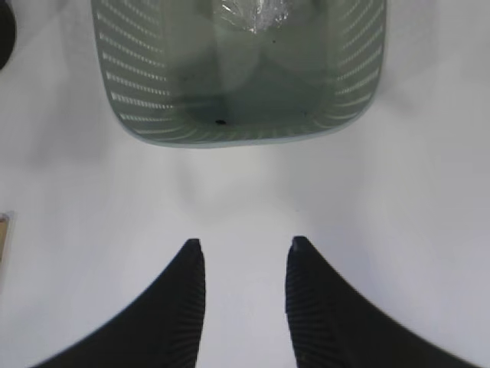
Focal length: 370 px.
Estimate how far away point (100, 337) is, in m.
0.068
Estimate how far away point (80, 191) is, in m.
0.302
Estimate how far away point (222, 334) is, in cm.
28.9
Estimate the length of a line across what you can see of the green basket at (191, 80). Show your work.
Real span ~ 14.7 cm
Edges: (102, 73), (380, 73)
Apparent span = 380 - 102 = 278 px
